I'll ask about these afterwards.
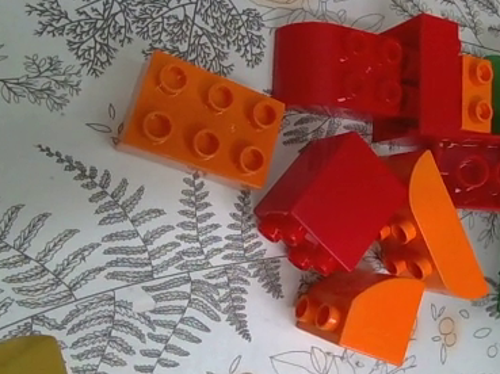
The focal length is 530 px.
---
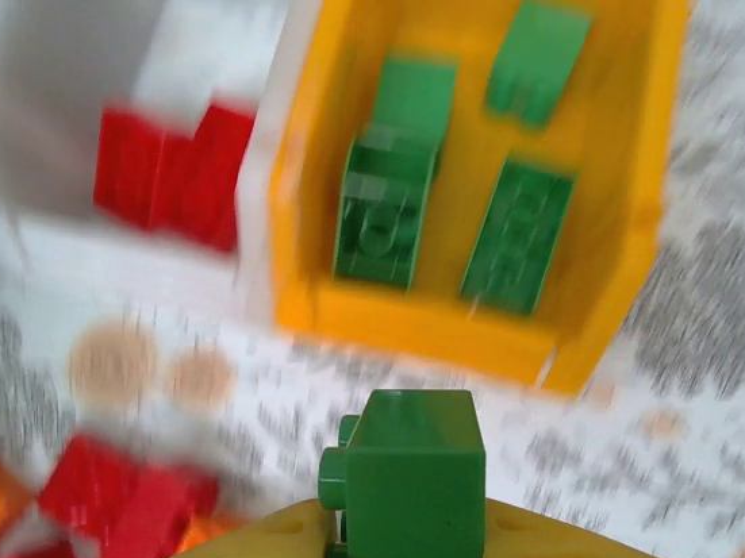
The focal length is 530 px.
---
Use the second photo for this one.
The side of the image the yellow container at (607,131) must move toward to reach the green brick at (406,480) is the left.
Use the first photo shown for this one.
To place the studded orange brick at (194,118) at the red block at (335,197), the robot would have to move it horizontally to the right in the image.
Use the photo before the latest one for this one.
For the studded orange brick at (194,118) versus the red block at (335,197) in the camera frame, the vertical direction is up.
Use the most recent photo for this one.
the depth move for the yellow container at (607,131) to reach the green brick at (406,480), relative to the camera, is closer
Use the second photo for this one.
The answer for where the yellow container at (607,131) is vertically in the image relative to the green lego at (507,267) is up.
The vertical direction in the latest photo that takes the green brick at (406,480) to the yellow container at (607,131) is up.
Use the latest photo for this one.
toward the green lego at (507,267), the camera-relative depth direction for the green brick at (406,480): farther
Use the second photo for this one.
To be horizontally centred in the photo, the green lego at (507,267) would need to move left.
